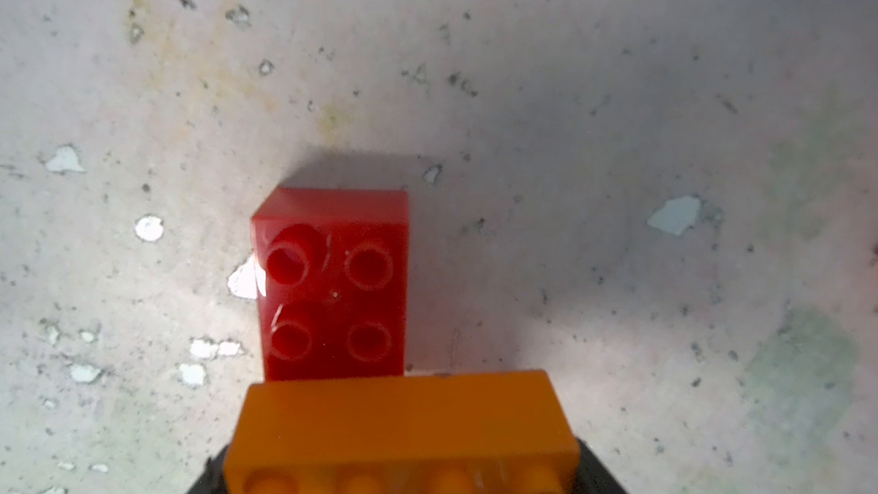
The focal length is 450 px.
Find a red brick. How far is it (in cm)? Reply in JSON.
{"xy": [334, 287], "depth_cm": 8.9}
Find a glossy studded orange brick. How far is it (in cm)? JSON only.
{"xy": [404, 429], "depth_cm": 8.2}
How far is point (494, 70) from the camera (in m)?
0.100
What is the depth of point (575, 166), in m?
0.106
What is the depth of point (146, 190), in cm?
11.0
